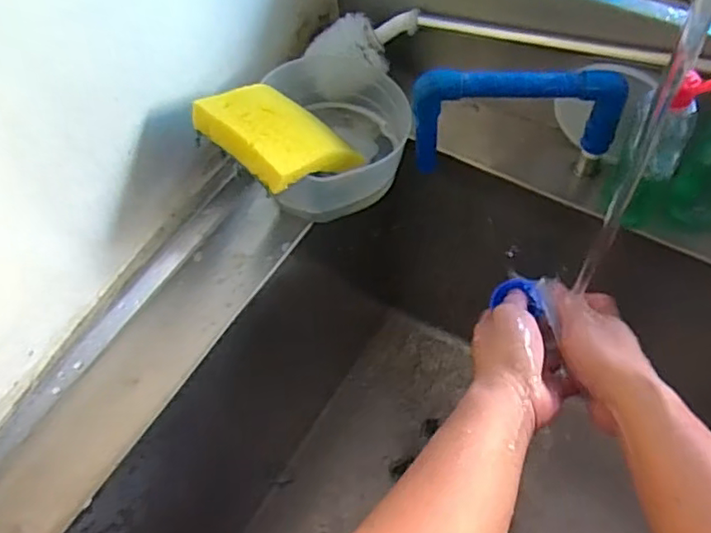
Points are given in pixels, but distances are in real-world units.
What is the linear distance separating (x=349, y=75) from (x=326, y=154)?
0.131 meters

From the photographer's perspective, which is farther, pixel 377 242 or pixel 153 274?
pixel 377 242

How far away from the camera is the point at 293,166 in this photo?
1.583 feet

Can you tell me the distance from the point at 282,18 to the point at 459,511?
0.502 metres

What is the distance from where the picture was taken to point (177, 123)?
535 millimetres

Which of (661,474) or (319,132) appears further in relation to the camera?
(319,132)

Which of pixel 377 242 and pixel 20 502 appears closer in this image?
pixel 20 502

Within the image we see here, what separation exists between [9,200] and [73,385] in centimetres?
16.5

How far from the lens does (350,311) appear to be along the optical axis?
908 millimetres

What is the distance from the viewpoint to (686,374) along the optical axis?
848mm

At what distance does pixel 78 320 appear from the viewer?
1.695 ft

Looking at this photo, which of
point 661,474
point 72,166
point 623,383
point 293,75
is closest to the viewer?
point 661,474

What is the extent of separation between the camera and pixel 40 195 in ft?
1.443

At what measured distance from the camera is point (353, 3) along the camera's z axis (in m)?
0.640

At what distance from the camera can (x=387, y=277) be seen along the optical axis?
89.9 cm

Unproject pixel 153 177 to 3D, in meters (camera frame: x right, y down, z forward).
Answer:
(-0.172, -0.076, 0.539)

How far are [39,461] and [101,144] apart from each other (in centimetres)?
24.2

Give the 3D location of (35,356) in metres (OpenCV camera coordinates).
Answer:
(-0.244, 0.069, 0.489)

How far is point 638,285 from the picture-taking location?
868 mm

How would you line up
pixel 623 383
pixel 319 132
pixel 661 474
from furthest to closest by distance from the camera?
1. pixel 319 132
2. pixel 623 383
3. pixel 661 474

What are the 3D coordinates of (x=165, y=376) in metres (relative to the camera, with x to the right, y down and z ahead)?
(-0.151, 0.088, 0.503)

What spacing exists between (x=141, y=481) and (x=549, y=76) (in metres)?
0.462

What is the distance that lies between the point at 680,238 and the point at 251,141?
38.8 centimetres
